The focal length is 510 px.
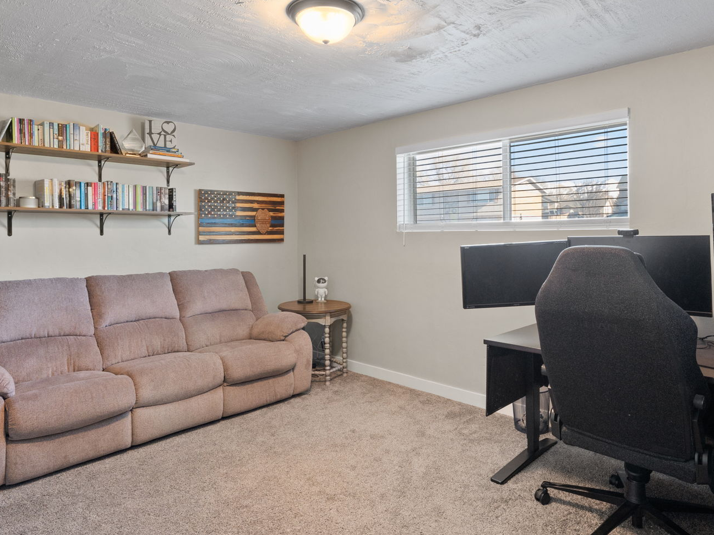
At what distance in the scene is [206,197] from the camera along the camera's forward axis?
4532 mm

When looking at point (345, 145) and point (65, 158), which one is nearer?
point (65, 158)

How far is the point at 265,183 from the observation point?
499 centimetres

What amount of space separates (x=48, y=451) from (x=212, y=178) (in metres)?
2.53

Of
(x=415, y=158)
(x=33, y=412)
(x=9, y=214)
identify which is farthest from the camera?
(x=415, y=158)

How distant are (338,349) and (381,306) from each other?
65cm

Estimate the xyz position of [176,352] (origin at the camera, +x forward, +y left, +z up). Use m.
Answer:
(3.79, 1.31, -0.61)

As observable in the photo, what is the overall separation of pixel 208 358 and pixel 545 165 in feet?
8.61

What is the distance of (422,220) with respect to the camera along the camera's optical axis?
425 cm

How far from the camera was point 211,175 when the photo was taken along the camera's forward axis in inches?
180

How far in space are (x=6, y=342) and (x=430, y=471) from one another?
264 centimetres

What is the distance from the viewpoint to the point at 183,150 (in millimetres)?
4393

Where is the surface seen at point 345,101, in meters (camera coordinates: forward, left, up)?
(3.70, 0.08, 1.23)

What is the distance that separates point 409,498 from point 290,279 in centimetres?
302

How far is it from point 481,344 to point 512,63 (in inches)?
77.0

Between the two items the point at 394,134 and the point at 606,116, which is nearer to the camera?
the point at 606,116

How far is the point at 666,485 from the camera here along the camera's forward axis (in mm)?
2613

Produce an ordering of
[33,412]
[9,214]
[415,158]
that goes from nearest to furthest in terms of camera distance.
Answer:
1. [33,412]
2. [9,214]
3. [415,158]

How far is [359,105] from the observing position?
3.84m

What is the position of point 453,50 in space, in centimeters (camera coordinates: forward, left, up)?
(269, -52, 118)

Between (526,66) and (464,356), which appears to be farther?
(464,356)

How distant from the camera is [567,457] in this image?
9.70 ft

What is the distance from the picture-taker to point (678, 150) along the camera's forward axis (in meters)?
2.79
